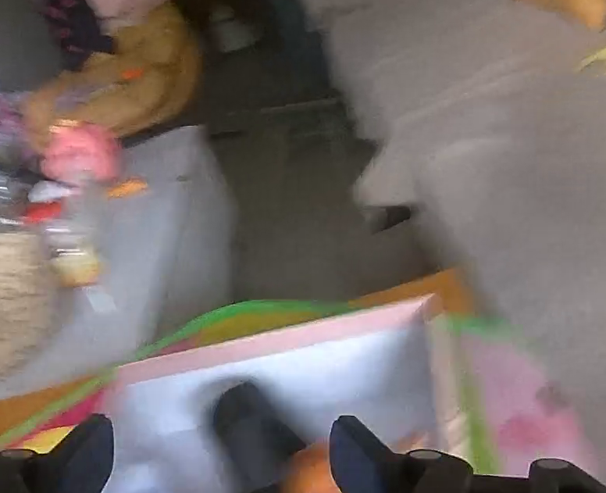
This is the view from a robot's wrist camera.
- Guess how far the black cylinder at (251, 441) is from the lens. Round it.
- approximately 0.30 m
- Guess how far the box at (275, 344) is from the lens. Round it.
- approximately 0.32 m
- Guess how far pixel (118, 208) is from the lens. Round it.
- approximately 1.14 m
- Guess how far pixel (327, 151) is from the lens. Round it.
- approximately 1.96 m
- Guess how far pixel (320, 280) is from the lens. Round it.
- approximately 1.35 m
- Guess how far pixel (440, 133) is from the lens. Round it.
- approximately 0.84 m
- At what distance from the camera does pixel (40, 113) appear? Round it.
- approximately 2.05 m
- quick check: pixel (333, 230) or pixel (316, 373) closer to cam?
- pixel (316, 373)
